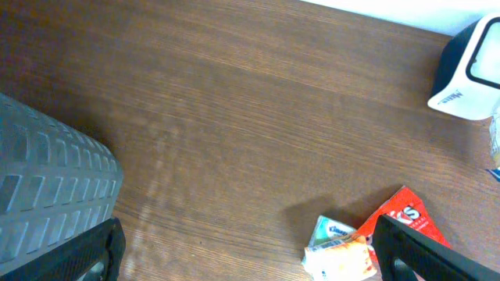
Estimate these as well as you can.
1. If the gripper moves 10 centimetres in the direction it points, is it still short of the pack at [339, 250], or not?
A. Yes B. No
A
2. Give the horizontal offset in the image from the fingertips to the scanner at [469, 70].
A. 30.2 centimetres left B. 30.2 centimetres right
B
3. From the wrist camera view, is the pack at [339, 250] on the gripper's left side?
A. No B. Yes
A
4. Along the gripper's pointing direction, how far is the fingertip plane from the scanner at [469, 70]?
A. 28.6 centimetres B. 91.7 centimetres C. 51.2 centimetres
A
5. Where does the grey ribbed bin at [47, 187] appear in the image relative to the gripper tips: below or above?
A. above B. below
A
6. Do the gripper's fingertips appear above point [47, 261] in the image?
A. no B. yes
B
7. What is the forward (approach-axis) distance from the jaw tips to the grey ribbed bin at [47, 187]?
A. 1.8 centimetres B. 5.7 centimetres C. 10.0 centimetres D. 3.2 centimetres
C
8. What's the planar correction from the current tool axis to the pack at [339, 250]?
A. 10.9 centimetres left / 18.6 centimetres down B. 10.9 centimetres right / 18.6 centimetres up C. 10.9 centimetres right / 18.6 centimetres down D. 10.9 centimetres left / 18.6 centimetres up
C
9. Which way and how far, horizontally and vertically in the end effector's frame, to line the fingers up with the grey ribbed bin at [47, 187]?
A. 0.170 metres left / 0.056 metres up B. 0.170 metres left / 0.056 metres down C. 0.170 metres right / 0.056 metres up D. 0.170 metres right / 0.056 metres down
B
